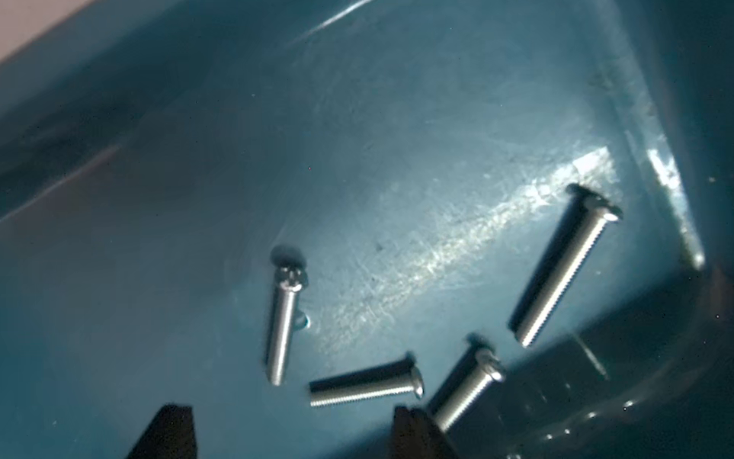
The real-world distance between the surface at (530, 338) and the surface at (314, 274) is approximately 64 mm.
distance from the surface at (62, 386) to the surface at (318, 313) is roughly 80 mm
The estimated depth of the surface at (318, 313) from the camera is 149 mm.
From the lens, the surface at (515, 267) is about 150 mm away.
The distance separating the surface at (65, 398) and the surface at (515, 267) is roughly 136 mm.
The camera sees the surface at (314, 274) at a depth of 144 mm.
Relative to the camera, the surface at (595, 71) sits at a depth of 130 mm.
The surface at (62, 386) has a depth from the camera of 148 mm.
